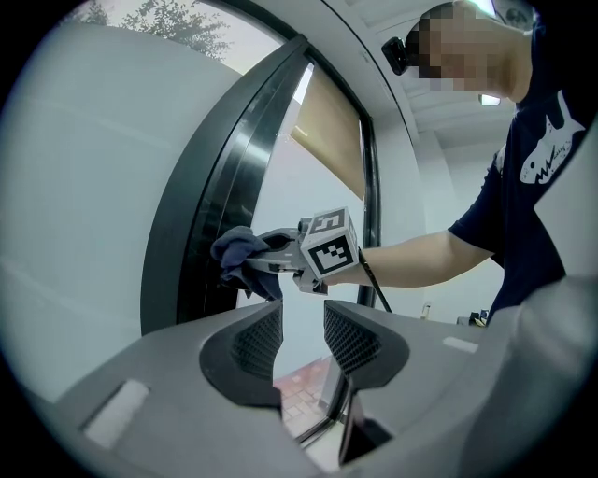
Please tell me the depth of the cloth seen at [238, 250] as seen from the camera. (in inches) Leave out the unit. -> 8.2
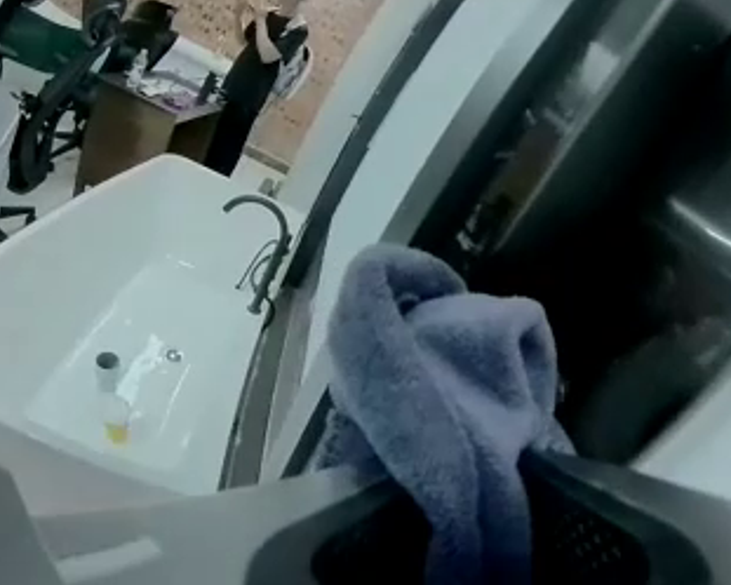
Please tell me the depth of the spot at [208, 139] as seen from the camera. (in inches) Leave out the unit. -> 88.8
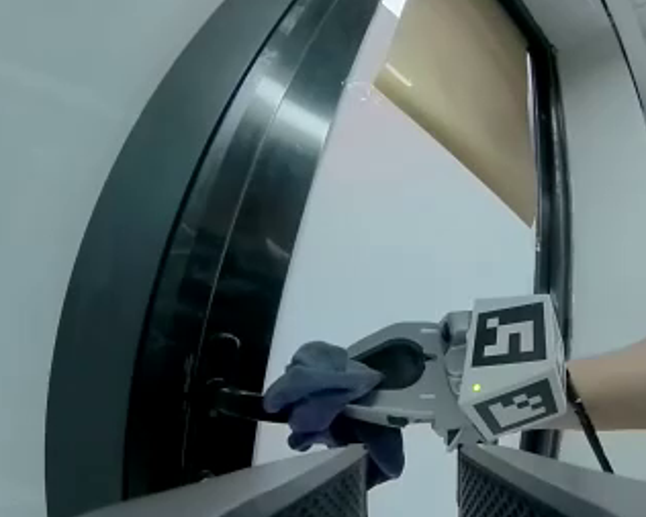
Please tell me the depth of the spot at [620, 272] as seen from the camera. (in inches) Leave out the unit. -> 23.8
